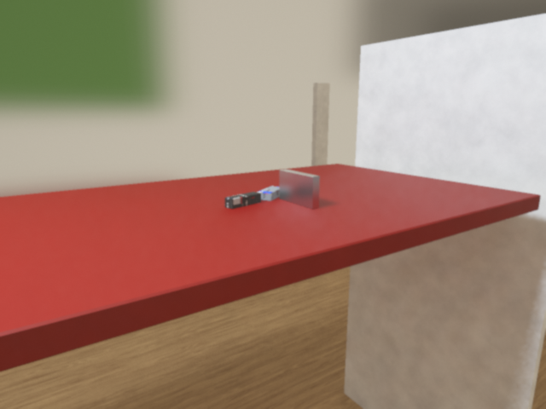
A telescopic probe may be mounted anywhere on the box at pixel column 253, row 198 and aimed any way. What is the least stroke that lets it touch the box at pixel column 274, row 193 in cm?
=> 1.1 centimetres
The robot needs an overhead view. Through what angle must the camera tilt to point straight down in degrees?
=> 77°
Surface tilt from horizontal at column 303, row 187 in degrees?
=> 90°
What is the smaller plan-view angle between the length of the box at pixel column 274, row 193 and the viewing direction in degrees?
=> 24°
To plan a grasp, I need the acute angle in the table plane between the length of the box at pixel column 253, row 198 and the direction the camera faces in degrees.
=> 43°
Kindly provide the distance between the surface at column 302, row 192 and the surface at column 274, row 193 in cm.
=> 6.9 centimetres
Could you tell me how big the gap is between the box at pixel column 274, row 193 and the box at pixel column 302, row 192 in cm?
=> 0.7 centimetres
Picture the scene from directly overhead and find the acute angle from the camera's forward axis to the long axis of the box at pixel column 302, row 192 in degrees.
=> 34°
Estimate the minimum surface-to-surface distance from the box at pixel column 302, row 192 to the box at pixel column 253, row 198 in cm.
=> 4.1 centimetres
